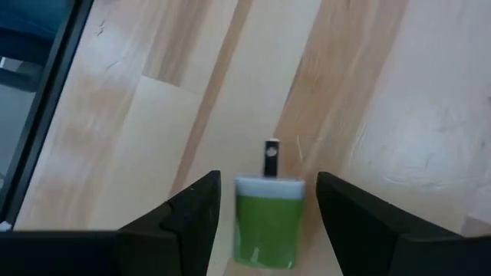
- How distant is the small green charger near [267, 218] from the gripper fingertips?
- Approximately 18 millimetres.
